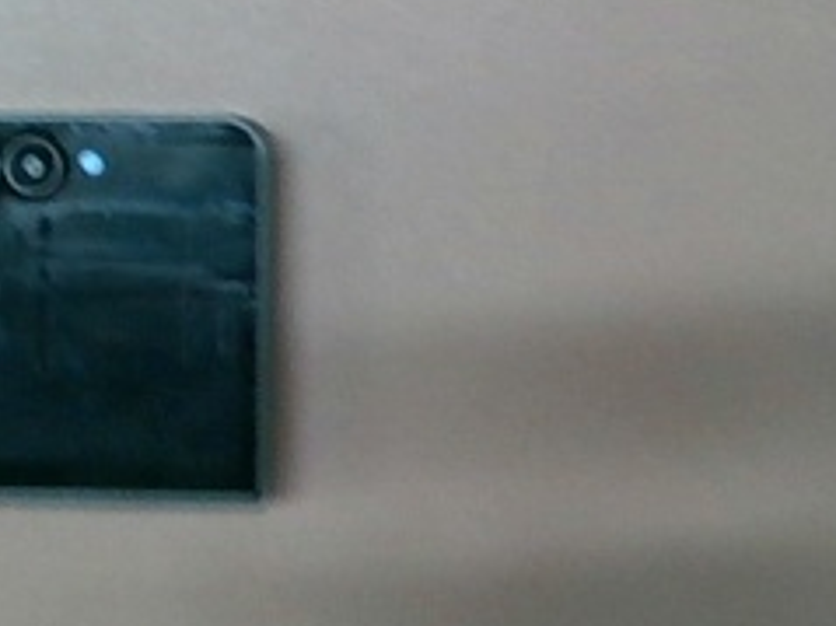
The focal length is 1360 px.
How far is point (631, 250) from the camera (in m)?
0.291
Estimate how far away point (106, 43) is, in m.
0.293
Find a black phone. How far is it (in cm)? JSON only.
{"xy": [96, 239], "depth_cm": 28.4}
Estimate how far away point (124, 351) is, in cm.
28.5
